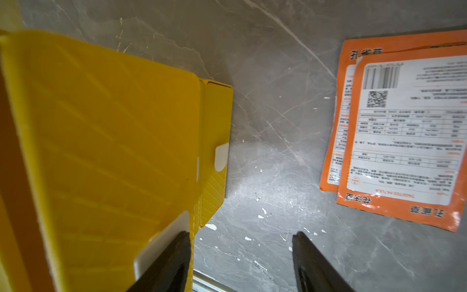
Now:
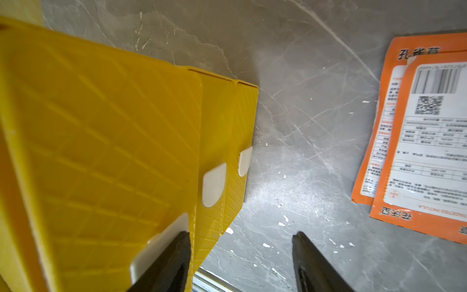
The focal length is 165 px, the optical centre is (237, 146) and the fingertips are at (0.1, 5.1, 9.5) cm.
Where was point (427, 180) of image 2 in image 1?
[381, 166]
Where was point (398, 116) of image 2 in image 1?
[353, 110]
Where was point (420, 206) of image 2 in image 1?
[376, 190]
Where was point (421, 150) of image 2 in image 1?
[374, 139]
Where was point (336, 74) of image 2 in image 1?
[300, 73]
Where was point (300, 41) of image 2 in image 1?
[267, 44]
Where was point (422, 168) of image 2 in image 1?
[376, 156]
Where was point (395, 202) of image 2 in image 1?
[356, 188]
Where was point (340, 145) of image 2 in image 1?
[307, 138]
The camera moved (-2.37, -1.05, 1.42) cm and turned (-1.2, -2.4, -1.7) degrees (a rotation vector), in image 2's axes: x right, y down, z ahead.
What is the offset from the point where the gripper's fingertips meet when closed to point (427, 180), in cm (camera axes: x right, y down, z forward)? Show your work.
In image 1: (381, 166)
Lens distortion: small
Without the rotation = (381, 166) rotated by (1.2, 2.4, 1.7) degrees = (393, 168)
Disparity in x = 393 - 427 = -34 px
Pixels from centre = 393 - 237 = 156 px
Depth = (focal length * move right - pixels from centre * move ahead) / disparity = (165 * (-2.37) - 156 * 1.42) / (-34) = (-391.05 - 221.52) / (-34) = -612.57 / (-34) = 18.0 cm
Right of the camera ≈ 20.9 cm
Down from the camera ≈ 3.4 cm
From the fingertips = (right, down, depth) - fingertips = (20.9, 3.4, 18.0) - (0.1, 5.1, 9.5) = (20.8, -1.7, 8.5) cm
Would the fingertips close on that exact spot? no
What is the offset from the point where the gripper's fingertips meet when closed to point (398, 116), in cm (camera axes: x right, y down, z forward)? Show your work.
In image 1: (353, 110)
Lens distortion: small
Without the rotation = (353, 110) rotated by (1.2, 2.4, 1.7) degrees = (365, 109)
Disparity in x = 365 - 398 = -33 px
Pixels from centre = 365 - 237 = 128 px
Depth = (focal length * move right - pixels from centre * move ahead) / disparity = (165 * (-2.37) - 128 * 1.42) / (-33) = (-391.05 - 181.76) / (-33) = -572.81 / (-33) = 17.4 cm
Right of the camera ≈ 17.0 cm
Down from the camera ≈ -3.0 cm
From the fingertips = (right, down, depth) - fingertips = (17.0, -3.0, 17.4) - (0.1, 5.1, 9.5) = (16.9, -8.1, 7.9) cm
Would the fingertips close on that exact spot? no
